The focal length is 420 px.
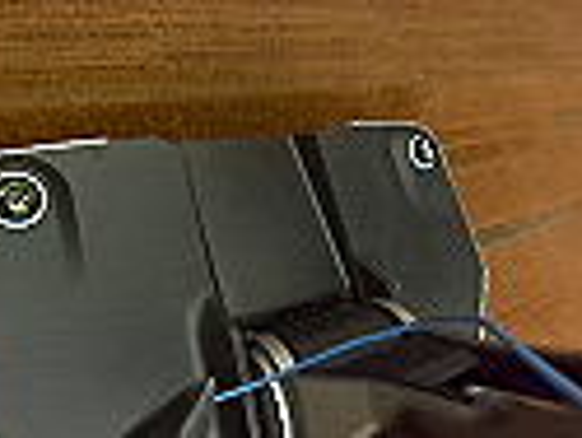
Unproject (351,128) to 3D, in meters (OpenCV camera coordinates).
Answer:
(0.087, -0.132, 0.614)

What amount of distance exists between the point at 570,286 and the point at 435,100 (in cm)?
67.4

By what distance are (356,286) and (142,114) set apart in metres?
0.509

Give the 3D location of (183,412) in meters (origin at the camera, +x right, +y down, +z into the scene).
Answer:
(-0.026, 0.046, 0.099)

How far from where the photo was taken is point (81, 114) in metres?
0.729

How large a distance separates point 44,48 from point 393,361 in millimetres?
762

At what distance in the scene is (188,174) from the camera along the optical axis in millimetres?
523

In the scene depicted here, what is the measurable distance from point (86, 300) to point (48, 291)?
0.113 ft

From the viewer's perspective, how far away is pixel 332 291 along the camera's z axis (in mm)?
546

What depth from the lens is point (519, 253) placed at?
3.810 ft

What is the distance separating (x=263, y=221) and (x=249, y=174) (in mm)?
68

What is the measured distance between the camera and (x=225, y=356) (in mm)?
423

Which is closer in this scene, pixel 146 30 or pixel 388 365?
pixel 388 365

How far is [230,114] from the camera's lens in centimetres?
83.2

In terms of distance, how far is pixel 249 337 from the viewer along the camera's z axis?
41.6 centimetres

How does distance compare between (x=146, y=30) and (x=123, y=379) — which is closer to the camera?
(x=123, y=379)

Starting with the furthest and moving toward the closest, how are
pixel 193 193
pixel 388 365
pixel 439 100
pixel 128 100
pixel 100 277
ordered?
pixel 439 100
pixel 128 100
pixel 193 193
pixel 100 277
pixel 388 365

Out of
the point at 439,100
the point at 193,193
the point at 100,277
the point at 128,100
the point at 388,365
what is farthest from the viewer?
the point at 439,100

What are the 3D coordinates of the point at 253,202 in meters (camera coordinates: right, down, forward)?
(-0.049, -0.021, 0.549)

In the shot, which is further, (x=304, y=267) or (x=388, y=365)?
(x=304, y=267)

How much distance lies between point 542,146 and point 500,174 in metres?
0.229

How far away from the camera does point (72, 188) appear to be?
424 millimetres

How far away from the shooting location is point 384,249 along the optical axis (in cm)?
57.5
